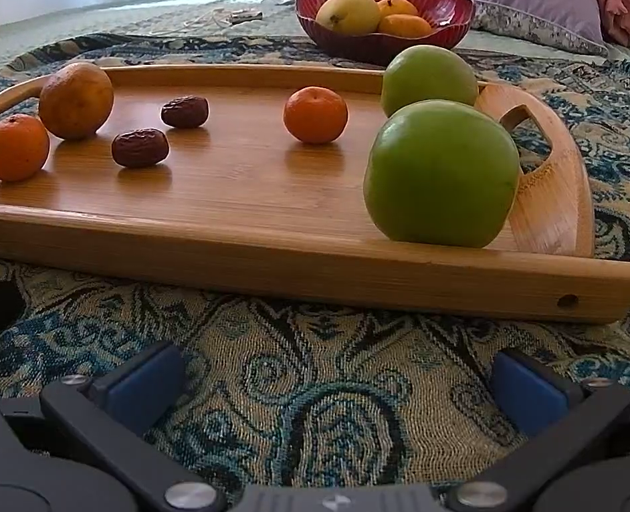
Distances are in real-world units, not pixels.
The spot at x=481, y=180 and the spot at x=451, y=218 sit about 16 millimetres from each other.
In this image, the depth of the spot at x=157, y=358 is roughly 117 millimetres.
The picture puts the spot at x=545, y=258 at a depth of 153 millimetres.
